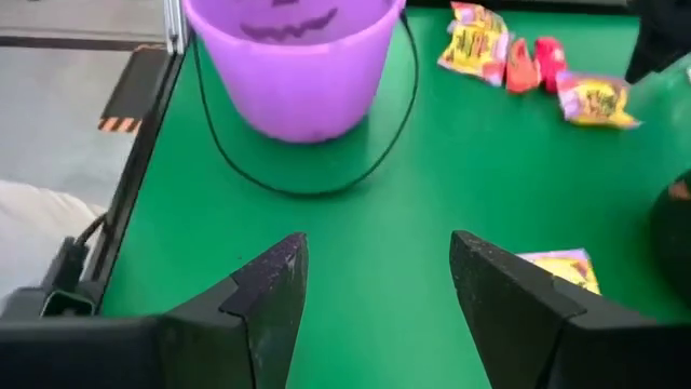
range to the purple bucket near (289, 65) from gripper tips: 6.7 inches.
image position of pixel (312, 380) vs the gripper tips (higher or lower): Lower.
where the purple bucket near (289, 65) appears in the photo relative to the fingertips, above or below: Above.
